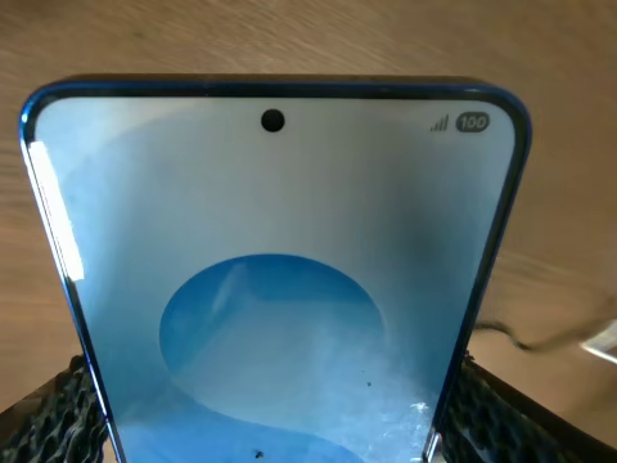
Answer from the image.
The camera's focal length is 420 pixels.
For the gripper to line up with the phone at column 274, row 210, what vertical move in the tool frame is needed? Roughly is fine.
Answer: up 5 cm
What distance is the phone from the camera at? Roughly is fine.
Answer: ~7 cm
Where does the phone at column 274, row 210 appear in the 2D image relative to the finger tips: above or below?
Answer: above
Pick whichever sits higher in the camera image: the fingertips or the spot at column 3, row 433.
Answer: the fingertips
